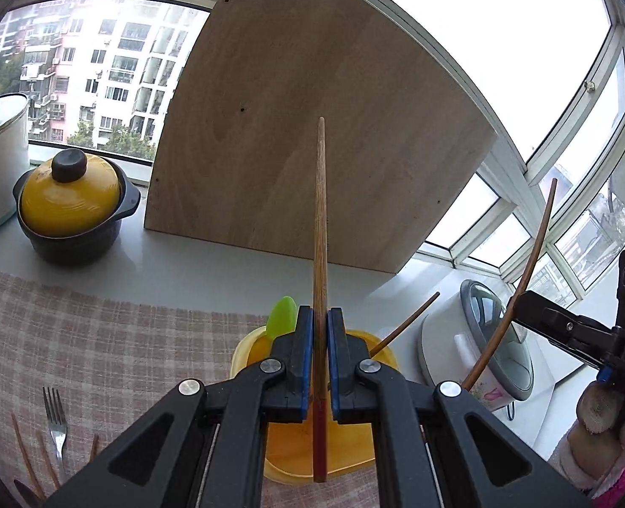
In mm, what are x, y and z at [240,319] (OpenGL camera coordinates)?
(-95, -86, -330)

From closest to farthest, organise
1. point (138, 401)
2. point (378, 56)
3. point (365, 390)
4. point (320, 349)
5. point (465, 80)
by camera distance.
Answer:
point (365, 390) < point (320, 349) < point (138, 401) < point (378, 56) < point (465, 80)

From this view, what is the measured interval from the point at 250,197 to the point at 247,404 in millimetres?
335

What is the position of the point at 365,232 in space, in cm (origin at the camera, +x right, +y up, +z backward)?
(10.1, 4.1, -48.9)

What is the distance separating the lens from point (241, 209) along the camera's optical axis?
1.223 ft

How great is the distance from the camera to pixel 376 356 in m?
0.228

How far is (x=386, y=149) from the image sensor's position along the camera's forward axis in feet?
1.231

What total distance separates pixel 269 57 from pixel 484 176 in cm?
65.2

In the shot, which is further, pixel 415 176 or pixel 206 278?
pixel 415 176

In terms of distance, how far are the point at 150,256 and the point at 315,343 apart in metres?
0.309

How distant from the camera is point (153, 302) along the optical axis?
27.7 centimetres

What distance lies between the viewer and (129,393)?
190mm

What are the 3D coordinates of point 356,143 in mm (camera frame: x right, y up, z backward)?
(65, 161, -355)

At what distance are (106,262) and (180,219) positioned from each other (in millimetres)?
129

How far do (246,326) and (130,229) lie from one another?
0.227m

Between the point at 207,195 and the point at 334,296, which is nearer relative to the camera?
the point at 207,195

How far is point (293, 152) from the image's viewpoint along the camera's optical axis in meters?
0.337

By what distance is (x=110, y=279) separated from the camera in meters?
0.257

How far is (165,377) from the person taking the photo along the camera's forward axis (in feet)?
0.744

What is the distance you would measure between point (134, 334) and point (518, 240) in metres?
1.582

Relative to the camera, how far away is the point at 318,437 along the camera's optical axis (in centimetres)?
10.1

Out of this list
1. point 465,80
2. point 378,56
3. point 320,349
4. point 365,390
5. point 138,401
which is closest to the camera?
point 365,390

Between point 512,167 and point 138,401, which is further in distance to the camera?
point 512,167
